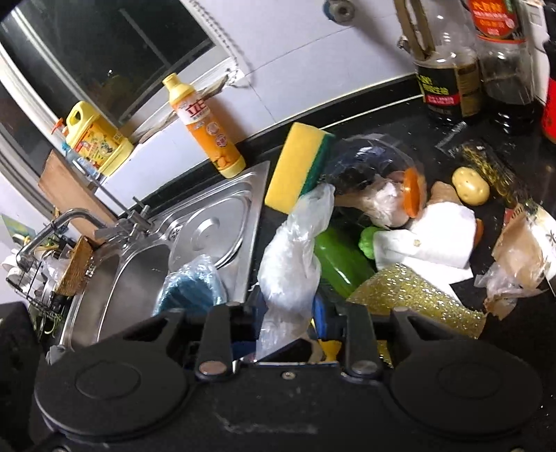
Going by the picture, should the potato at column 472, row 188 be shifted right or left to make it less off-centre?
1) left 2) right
1) left
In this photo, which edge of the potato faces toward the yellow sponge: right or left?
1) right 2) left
2) left
